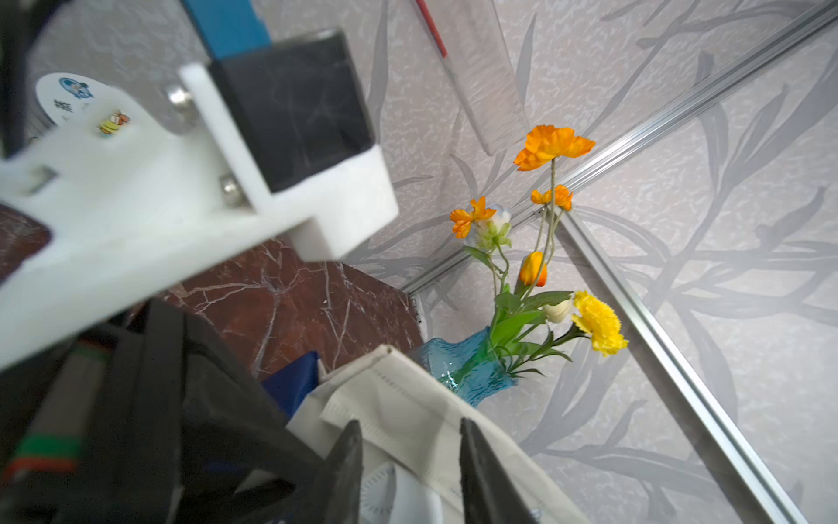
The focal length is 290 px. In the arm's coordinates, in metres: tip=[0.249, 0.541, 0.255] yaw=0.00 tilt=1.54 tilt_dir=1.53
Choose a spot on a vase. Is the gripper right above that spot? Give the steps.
Vase: at (464, 364)
Spot straight below the gripper: (298, 492)
Gap right in the image ≈ 0.221 m
Gap up in the image ≈ 0.237 m
Image right, in the arm's axes = (cos(yaw), sin(yaw)) = (cos(0.00), sin(0.00)) = (1.000, 0.000)
Image up, in the arm's axes = (-sin(yaw), cos(yaw)) = (0.000, 1.000)
Move = gap right · image right + gap up · image up = 0.221 · (1.000, 0.000) + 0.237 · (0.000, 1.000) = (0.221, 0.237) m
New position = tip + move = (0.249, 0.541) + (0.221, 0.237) = (0.470, 0.778) m
Distance to move = √(0.221² + 0.237²) = 0.324 m
Lined up (within 0.02 m)? 0.324 ≥ 0.02, so no
